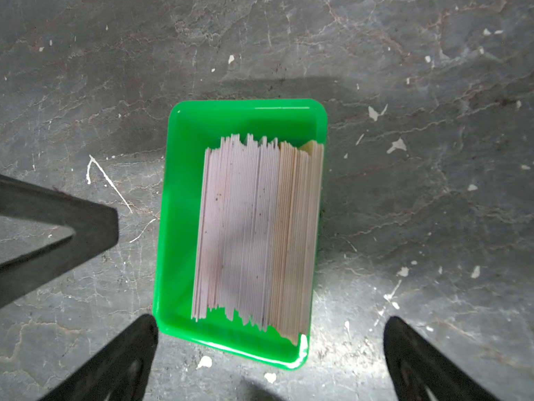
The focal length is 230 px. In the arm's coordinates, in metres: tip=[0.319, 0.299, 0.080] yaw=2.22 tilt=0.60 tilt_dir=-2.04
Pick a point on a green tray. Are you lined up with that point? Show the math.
Green tray: at (172, 216)
Where the gripper would land if lowered vertically: (279, 308)
Error right in the picture ~ -0.070 m
Error up in the picture ~ 0.042 m
Picture right, in the arm's axes = (cos(yaw), sin(yaw)) = (cos(2.22), sin(2.22)) = (-0.605, 0.797)
Picture up, in the arm's axes = (-sin(yaw), cos(yaw)) = (-0.797, -0.605)
Move = error right * picture right + error up * picture up = -0.070 * (-0.605, 0.797) + 0.042 * (-0.797, -0.605) = (0.009, -0.081) m
Goal = tip + move = (0.319, 0.299) + (0.009, -0.081) = (0.328, 0.218) m
Distance to move = sqrt(0.009**2 + (-0.081)**2) = 0.081 m
Lined up (within 0.02 m)? 0.081 >= 0.02, so no
